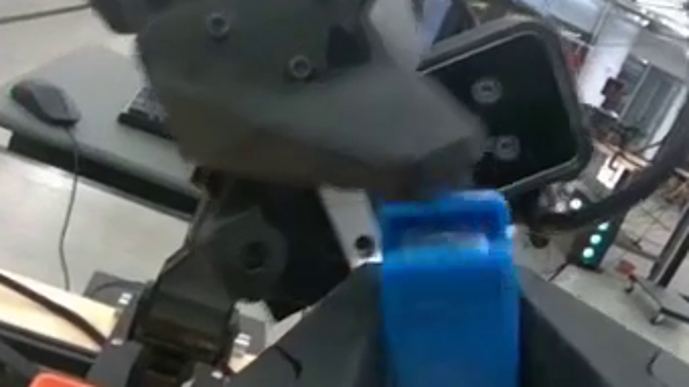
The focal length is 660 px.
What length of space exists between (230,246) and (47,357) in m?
0.549

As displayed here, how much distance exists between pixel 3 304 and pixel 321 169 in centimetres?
68.5

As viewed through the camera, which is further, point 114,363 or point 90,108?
point 90,108

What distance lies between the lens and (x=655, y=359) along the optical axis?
0.070 metres

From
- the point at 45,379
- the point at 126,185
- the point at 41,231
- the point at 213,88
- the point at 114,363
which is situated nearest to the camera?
the point at 213,88

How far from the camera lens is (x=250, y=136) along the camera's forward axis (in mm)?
115

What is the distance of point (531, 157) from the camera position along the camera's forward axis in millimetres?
195

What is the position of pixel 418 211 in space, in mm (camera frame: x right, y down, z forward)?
(10, 2, 88)

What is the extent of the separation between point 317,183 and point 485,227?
3.1 cm

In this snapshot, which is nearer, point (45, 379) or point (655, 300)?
point (45, 379)

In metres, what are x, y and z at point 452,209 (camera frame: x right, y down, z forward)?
(0.015, 0.002, 0.088)

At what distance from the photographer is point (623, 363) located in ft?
0.227

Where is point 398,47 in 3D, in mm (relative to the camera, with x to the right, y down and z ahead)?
(11, -30, 136)

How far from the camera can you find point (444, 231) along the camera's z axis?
8.8 centimetres

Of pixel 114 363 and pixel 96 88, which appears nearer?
pixel 114 363

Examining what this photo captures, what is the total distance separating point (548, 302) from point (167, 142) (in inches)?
41.99

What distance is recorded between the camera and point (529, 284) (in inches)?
3.72

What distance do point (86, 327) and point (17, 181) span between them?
2308 mm

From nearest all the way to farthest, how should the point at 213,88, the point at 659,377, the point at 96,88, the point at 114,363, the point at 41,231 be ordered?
the point at 659,377 < the point at 213,88 < the point at 114,363 < the point at 96,88 < the point at 41,231

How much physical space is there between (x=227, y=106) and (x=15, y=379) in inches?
22.28

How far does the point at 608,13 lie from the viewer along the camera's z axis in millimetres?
4645

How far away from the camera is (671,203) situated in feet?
16.547

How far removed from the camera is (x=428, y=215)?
0.088 metres
